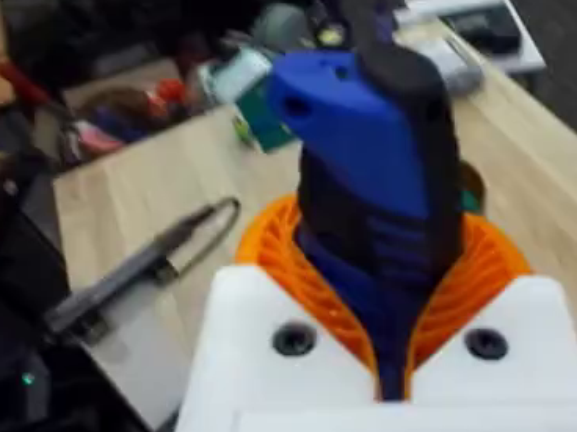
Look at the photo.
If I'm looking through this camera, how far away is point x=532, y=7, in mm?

roughly 2479 millimetres

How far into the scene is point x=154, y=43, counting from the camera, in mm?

roughly 2809 millimetres

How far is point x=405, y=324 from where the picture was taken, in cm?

roughly 17.1 centimetres

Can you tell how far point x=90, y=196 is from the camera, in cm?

roughly 99.8 centimetres

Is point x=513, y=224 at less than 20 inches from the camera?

no

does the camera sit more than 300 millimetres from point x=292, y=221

no

